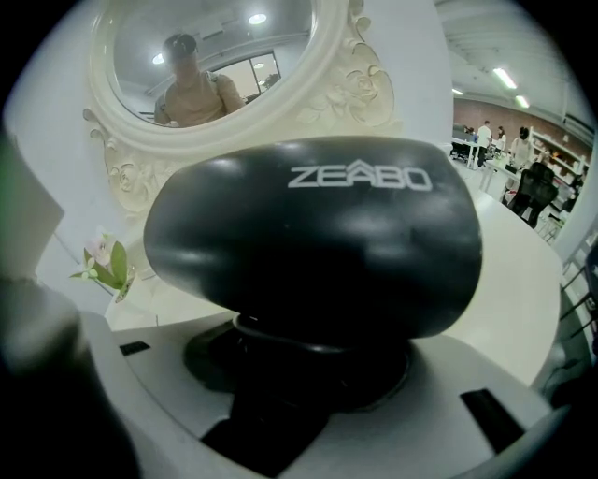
less depth (point (217, 132) vs point (348, 127)):
point (217, 132)
point (391, 122) depth from viewpoint:
22.0 centimetres
farther object (point (339, 132) | point (241, 126)):
point (339, 132)
